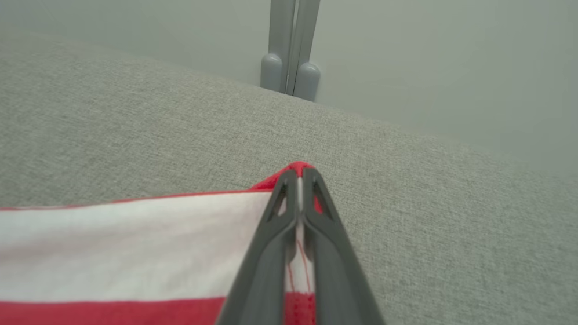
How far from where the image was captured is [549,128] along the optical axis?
0.45 metres

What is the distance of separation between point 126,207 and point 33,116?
0.349ft

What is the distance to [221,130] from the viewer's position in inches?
7.34

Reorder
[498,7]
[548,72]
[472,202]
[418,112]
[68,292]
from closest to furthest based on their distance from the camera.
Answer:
[68,292] < [472,202] < [498,7] < [548,72] < [418,112]

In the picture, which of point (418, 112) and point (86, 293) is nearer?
point (86, 293)

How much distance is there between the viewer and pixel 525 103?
0.44 metres

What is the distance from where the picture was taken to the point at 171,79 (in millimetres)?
222

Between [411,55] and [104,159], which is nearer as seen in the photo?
[104,159]

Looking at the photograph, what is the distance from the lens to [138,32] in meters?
0.55

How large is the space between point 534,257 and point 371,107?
400 millimetres

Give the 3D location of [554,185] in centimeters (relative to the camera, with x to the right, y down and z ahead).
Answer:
(19.0, 1.7, 20.0)

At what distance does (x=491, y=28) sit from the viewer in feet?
1.24

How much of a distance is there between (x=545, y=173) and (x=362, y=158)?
0.476 ft

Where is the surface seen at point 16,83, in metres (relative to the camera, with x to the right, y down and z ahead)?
(-0.187, -0.054, 0.189)

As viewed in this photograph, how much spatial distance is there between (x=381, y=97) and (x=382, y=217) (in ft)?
1.29

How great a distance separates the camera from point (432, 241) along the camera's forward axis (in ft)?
0.49

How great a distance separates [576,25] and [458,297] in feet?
1.42

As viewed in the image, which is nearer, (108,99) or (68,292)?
(68,292)

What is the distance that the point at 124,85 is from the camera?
8.09 inches

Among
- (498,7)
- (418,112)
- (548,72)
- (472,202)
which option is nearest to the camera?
(472,202)

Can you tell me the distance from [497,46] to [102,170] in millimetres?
491

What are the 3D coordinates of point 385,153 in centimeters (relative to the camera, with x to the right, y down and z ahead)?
(6.6, -0.6, 19.5)

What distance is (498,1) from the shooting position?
0.35m
